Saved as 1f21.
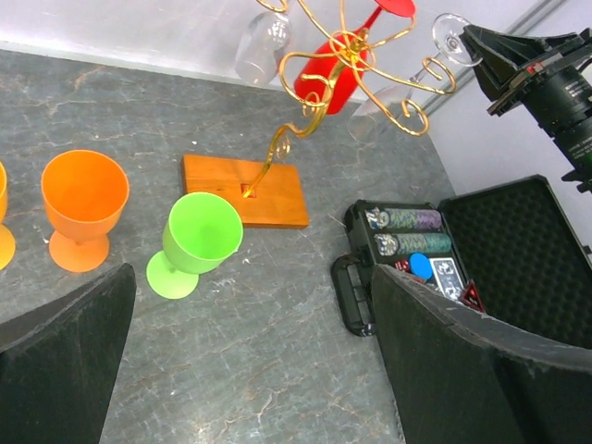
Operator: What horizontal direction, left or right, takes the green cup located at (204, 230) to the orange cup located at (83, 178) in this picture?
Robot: left
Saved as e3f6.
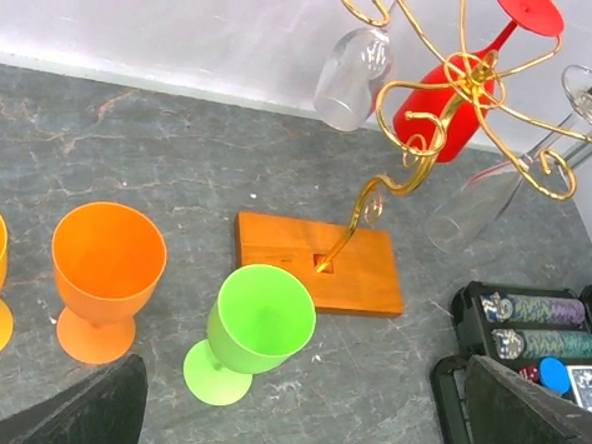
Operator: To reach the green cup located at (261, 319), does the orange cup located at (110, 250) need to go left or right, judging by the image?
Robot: right
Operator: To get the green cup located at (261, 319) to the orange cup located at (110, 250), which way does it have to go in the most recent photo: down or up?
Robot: up
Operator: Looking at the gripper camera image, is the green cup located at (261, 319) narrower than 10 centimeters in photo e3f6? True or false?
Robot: True
